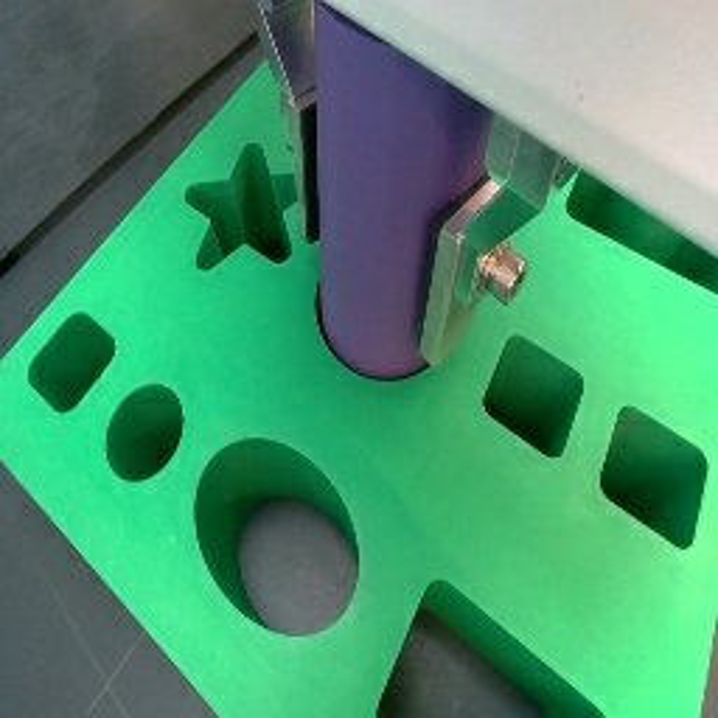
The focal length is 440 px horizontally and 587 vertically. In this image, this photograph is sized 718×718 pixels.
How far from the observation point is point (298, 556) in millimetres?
174

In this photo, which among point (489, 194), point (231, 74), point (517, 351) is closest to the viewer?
point (489, 194)

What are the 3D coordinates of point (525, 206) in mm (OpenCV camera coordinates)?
(41, -28, 103)

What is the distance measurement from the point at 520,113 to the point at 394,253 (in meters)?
0.055

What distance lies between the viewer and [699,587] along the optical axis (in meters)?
0.121

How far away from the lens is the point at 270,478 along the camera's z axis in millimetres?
167

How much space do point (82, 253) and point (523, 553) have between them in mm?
255

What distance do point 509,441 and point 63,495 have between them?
0.146 meters

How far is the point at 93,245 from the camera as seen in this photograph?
0.253 metres

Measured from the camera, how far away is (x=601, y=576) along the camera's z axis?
124 mm

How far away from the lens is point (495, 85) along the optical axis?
0.226 feet

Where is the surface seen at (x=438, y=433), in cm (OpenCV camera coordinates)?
(2.9, 1.7, 14.3)

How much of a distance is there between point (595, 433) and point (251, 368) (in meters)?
0.116

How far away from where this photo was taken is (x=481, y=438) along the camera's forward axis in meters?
0.142

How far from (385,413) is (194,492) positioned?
6.5 centimetres

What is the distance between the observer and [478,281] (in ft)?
0.377

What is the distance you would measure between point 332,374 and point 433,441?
0.127 ft

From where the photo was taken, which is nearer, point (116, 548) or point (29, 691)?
point (116, 548)

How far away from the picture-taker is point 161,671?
16.4cm

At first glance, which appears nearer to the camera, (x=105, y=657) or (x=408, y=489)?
(x=408, y=489)

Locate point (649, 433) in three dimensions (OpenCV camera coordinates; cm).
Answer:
(9.9, 1.8, 14.5)

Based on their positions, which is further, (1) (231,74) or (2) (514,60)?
(1) (231,74)

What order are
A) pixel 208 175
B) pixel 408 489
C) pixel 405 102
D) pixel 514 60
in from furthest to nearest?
pixel 208 175 → pixel 408 489 → pixel 405 102 → pixel 514 60
